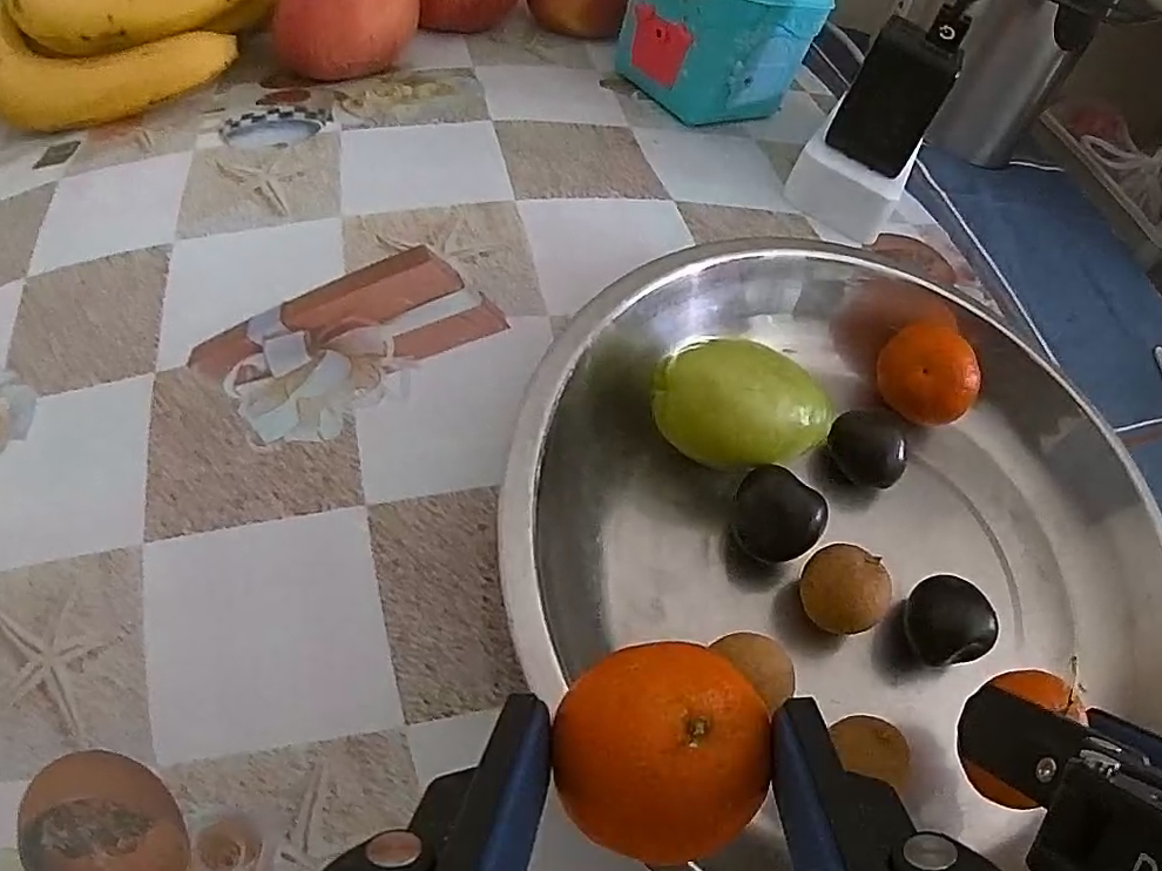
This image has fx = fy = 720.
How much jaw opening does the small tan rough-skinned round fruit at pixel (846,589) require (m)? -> 0.026 metres
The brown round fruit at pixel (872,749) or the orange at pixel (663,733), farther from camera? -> The brown round fruit
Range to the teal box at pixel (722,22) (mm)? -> 265 millimetres
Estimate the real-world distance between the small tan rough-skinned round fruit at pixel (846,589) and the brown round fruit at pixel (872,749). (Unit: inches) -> 1.7 inches
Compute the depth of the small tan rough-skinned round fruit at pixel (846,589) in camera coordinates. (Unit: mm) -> 189 millimetres
